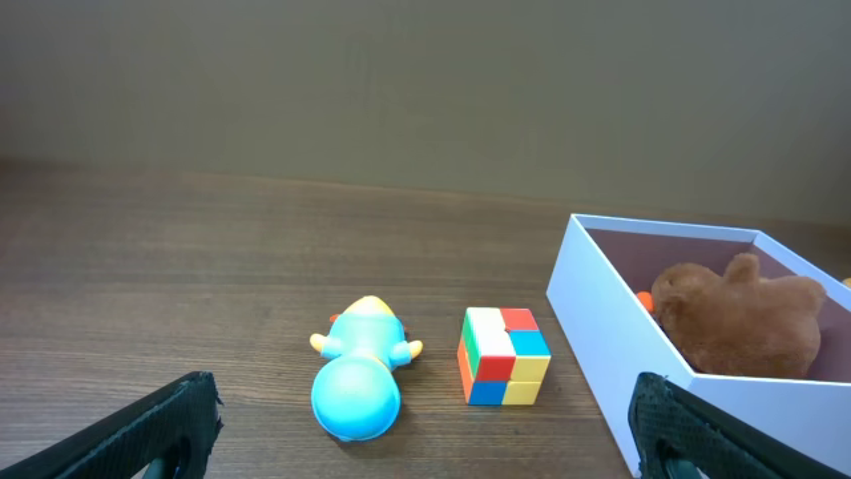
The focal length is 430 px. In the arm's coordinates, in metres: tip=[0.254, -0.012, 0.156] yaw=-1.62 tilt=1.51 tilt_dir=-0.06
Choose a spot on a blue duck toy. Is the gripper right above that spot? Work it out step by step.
Blue duck toy: at (355, 399)
Spot straight below the gripper: below the image
Offset right in the image ~ -0.025 m
Offset up in the image ~ 0.103 m
Image right, in the arm's axes = (cos(yaw), sin(yaw)) = (cos(-1.62), sin(-1.62)) = (-0.049, -0.999)
Image up, in the arm's axes = (-sin(yaw), cos(yaw)) = (0.999, -0.049)
Move = offset right * image right + offset up * image up = -0.025 * (-0.049, -0.999) + 0.103 * (0.999, -0.049) = (0.104, 0.020) m
Target = tip + move = (0.254, -0.012) + (0.104, 0.020) = (0.358, 0.008) m
Distance to move = sqrt(0.104**2 + 0.020**2) = 0.106 m
Lined up (within 0.02 m)? 0.106 >= 0.02, so no
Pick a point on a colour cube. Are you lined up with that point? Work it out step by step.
Colour cube: at (503, 351)
Spot straight below the gripper: below the image
Offset right in the image ~ 0.065 m
Offset up in the image ~ 0.142 m
Image right, in the arm's axes = (cos(yaw), sin(yaw)) = (cos(-1.62), sin(-1.62)) = (-0.049, -0.999)
Image up, in the arm's axes = (-sin(yaw), cos(yaw)) = (0.999, -0.049)
Move = offset right * image right + offset up * image up = 0.065 * (-0.049, -0.999) + 0.142 * (0.999, -0.049) = (0.139, -0.072) m
Target = tip + move = (0.254, -0.012) + (0.139, -0.072) = (0.393, -0.084) m
Distance to move = sqrt(0.139**2 + (-0.072)**2) = 0.157 m
Lined up (within 0.02 m)? 0.157 >= 0.02, so no
